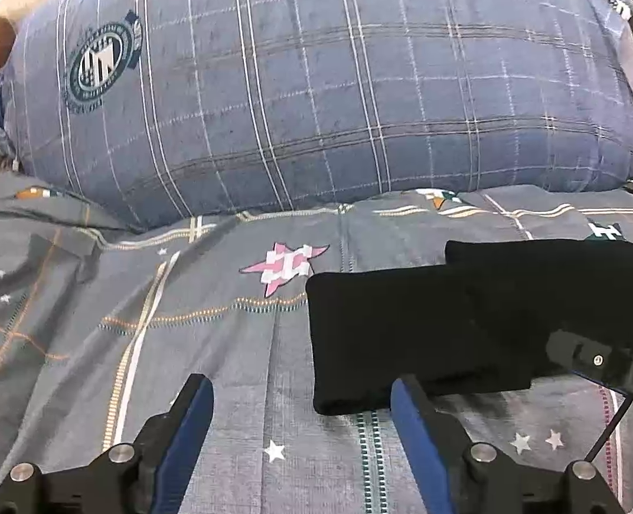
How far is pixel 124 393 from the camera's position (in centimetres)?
27.7

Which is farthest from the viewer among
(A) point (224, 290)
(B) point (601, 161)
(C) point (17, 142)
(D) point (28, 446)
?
(B) point (601, 161)

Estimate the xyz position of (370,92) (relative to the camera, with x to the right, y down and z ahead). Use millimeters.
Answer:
(78, -236, 479)

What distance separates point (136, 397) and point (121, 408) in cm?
1.8

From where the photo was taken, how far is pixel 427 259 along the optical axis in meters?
0.371

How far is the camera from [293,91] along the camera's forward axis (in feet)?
1.551

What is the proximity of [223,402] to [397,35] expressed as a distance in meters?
0.517

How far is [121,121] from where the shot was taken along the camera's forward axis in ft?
1.516

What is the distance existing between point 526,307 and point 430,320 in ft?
0.315

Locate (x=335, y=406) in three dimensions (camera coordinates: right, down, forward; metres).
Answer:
(0.014, 0.106, 0.243)

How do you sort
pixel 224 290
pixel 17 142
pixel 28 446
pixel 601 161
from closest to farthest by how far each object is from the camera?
pixel 28 446, pixel 224 290, pixel 17 142, pixel 601 161

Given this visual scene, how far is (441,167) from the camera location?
0.527 m

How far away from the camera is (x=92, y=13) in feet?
1.324

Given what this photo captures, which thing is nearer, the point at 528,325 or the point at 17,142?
the point at 528,325

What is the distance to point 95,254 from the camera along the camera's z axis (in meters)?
0.450

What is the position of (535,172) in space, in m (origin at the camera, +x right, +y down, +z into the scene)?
(0.373, -0.151, 0.530)

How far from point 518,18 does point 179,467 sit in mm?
694

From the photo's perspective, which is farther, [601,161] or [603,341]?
[601,161]

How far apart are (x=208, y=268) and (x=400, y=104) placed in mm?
349

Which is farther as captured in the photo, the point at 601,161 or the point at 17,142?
the point at 601,161

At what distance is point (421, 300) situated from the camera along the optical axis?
0.270 meters

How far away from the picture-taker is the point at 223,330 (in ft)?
1.066
